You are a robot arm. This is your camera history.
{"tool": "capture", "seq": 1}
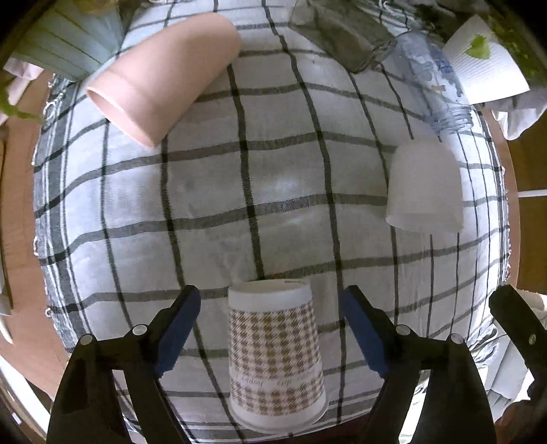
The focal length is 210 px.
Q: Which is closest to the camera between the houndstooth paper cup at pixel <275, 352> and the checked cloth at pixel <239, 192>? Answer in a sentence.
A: Between the checked cloth at pixel <239, 192> and the houndstooth paper cup at pixel <275, 352>, the nearer to the camera turns out to be the houndstooth paper cup.
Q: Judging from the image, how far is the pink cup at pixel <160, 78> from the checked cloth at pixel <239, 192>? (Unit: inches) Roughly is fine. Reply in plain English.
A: Straight-line distance, the pink cup at pixel <160, 78> to the checked cloth at pixel <239, 192>: 4 inches.
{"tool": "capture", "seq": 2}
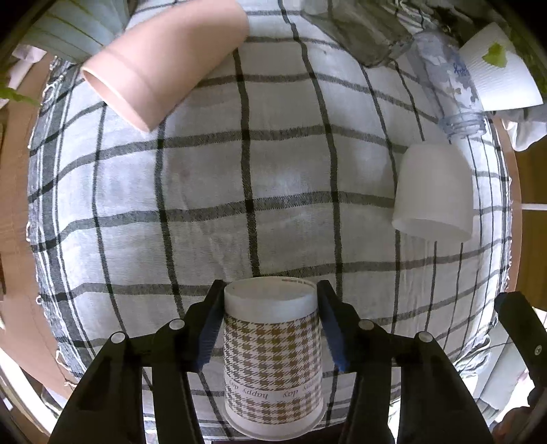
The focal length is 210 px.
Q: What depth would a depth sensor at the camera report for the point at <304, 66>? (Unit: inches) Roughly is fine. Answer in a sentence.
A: In this image, the depth of the point at <304, 66> is roughly 5 inches.
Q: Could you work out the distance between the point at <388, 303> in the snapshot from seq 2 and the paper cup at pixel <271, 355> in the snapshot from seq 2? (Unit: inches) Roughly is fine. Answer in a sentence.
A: The segment joining the point at <388, 303> in the snapshot from seq 2 and the paper cup at pixel <271, 355> in the snapshot from seq 2 has a length of 5 inches.
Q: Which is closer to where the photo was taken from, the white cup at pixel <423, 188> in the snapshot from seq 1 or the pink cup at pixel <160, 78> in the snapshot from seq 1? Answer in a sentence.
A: Weighing the white cup at pixel <423, 188> in the snapshot from seq 1 against the pink cup at pixel <160, 78> in the snapshot from seq 1 for camera distance, the nearer is the pink cup.
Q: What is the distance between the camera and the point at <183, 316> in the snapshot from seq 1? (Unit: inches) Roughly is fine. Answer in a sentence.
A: The point at <183, 316> in the snapshot from seq 1 is at a depth of 4 inches.
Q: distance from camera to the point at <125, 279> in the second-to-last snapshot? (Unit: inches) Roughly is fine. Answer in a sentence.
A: The distance from the camera to the point at <125, 279> in the second-to-last snapshot comes out to 5 inches.
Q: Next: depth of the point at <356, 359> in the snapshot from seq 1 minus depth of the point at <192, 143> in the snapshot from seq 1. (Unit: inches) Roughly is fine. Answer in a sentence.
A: The point at <356, 359> in the snapshot from seq 1 is more remote from the camera than the point at <192, 143> in the snapshot from seq 1 by 1 inch.
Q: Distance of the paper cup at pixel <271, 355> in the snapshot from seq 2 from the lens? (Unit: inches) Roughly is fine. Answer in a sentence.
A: The photo places the paper cup at pixel <271, 355> in the snapshot from seq 2 at a depth of 3 inches.
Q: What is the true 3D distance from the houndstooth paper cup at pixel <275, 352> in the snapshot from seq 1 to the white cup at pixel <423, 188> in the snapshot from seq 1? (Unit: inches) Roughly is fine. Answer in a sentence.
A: Measured point to point, the houndstooth paper cup at pixel <275, 352> in the snapshot from seq 1 and the white cup at pixel <423, 188> in the snapshot from seq 1 are 5 inches apart.
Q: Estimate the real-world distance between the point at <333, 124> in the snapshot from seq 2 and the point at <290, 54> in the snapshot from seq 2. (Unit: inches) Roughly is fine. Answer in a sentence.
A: Going straight from the point at <333, 124> in the snapshot from seq 2 to the point at <290, 54> in the snapshot from seq 2 covers 3 inches.
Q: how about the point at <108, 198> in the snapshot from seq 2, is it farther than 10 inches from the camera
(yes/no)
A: No
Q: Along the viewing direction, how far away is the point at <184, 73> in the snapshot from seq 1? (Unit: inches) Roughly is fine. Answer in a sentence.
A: From the lens, the point at <184, 73> in the snapshot from seq 1 is about 4 inches away.
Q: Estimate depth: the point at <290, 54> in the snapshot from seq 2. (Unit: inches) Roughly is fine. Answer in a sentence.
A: The scene depth at the point at <290, 54> in the snapshot from seq 2 is 5 inches.
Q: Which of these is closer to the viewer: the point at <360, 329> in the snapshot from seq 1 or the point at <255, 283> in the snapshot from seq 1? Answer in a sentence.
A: Checking the point at <360, 329> in the snapshot from seq 1 against the point at <255, 283> in the snapshot from seq 1, the one with less depth is the point at <360, 329> in the snapshot from seq 1.
